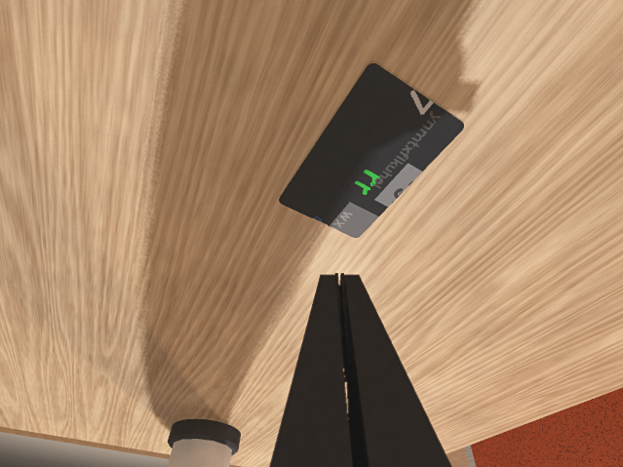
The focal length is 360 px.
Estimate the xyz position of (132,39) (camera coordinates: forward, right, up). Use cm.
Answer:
(14.3, -7.2, 7.8)

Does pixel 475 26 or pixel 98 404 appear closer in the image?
pixel 475 26

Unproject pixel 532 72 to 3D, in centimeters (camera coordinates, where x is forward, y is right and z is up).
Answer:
(14.6, 9.1, 6.6)

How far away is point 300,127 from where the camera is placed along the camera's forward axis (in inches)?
6.54

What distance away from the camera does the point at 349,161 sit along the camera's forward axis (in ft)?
0.580

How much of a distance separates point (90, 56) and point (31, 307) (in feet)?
0.746

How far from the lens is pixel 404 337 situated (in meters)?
0.290

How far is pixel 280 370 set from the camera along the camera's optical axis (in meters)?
0.339

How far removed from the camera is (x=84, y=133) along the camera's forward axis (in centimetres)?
17.3

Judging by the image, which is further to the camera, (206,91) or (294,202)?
(294,202)

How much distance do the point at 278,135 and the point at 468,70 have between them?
86 millimetres

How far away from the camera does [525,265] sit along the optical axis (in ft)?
0.739

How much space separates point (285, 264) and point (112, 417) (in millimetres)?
379

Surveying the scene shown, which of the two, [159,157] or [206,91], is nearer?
[206,91]

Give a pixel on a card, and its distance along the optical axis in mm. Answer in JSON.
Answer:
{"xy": [369, 153], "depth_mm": 173}

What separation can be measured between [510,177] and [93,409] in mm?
504

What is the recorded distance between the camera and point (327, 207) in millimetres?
198

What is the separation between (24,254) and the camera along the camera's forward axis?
0.778 feet
